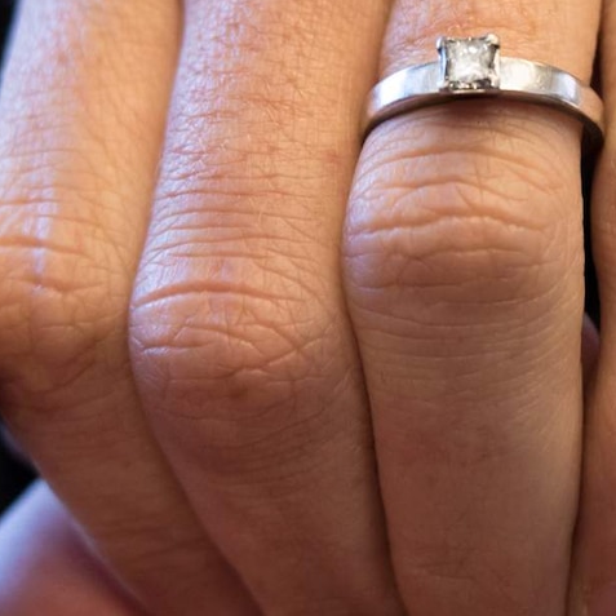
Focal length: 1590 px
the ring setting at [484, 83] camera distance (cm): 14
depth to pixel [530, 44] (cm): 14
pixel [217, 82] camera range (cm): 15
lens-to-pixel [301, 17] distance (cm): 15
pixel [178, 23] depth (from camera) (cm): 16
